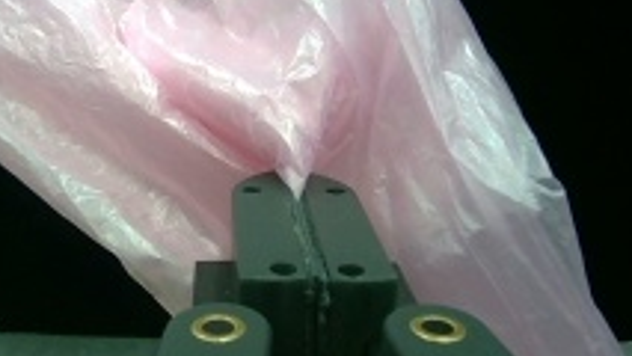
I wonder if the point at (256, 200) is further away from the camera than the point at (416, 342). Write 1 for yes and 0 for no.
1
Give the depth of the bag at pixel (203, 57) relative to the camera. Answer in millimeters. Reply in plain English.
Looks like 129 mm.
For the log: distance between the point at (161, 212) and the bag at pixel (203, 57) (millimeters)? Reply in plain English.
I get 33 mm.
Along the viewing direction, how far away is the point at (45, 78) (millimeters)? Reply in plain English.
130 mm from the camera.
